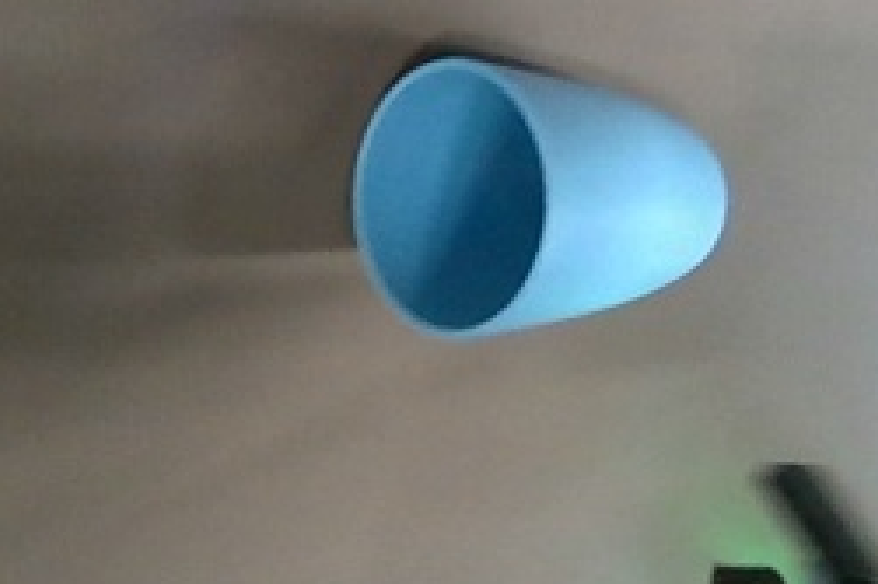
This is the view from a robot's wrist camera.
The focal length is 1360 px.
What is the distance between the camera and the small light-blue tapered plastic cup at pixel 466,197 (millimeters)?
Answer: 409 mm or so.
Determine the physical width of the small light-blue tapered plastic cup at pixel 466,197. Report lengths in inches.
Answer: The small light-blue tapered plastic cup at pixel 466,197: about 2.9 in.
